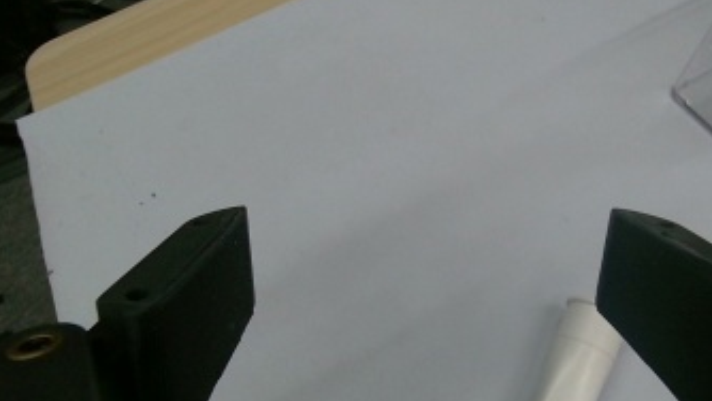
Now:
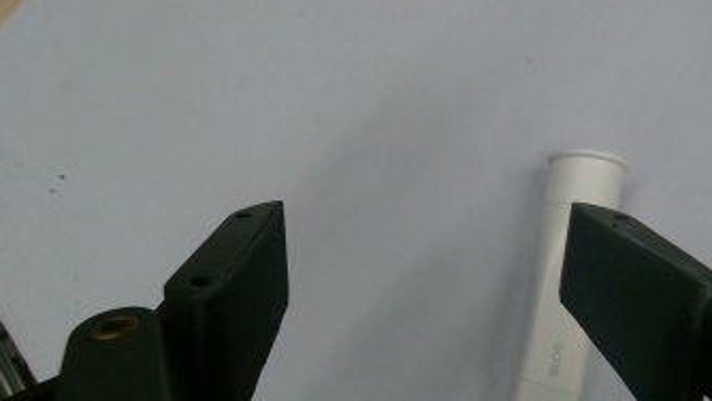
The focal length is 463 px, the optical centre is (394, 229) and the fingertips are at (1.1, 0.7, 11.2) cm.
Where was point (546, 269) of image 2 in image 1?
[550, 391]
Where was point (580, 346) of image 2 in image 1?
out of view
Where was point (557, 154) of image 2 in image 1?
[576, 299]
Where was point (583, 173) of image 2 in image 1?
[595, 320]
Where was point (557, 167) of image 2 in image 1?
[574, 309]
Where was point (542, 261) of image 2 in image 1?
[546, 384]
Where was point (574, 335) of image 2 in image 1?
out of view
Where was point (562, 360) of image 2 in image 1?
out of view
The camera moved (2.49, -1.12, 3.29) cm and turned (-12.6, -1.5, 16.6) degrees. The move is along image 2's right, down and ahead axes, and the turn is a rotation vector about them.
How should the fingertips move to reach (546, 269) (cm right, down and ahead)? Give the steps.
In image 1: (550, 391)
Lens distortion: small
Corrected for the turn = (550, 391) rotated by (12.6, 1.5, -16.6) degrees = (581, 235)
Disparity in x = 581 - 546 = 35 px
Pixels from centre = 581 - 394 = 187 px
Depth = (focal length · move right - pixels from centre · move ahead) / disparity = (463 · 2.49 - 187 · 3.29) / 35 = (1152.87 - 615.23) / 35 = 537.64 / 35 = 15.4 cm
Right of the camera = (x - centre x) · depth / focal length = (546 - 394) · 15.4 / 463 = 5.1 cm
Down from the camera = (y - centre y) · depth / focal length = (269 - 229) · 15.4 / 463 = 1.3 cm
From the fingertips = (right, down, depth) - fingertips = (5.1, 1.3, 15.4) - (1.1, 0.7, 11.2) = (4.0, 0.6, 4.2) cm
If I closed now, would that point be between the fingertips? no
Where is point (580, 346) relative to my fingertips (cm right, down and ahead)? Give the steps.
In image 1: out of view, so can't triangulate
Depth by eye ≈ 15.1 cm
Right of the camera = (x - centre x) · depth / focal length = (580 - 394) · 15.1 / 463 = 6.1 cm
Down from the camera = (y - centre y) · depth / focal length = (346 - 229) · 15.1 / 463 = 3.8 cm
From the fingertips = (right, down, depth) - fingertips = (6.1, 3.8, 15.1) - (1.1, 0.7, 11.2) = (5.0, 3.1, 3.9) cm
If I closed now, would that point be between the fingertips? no
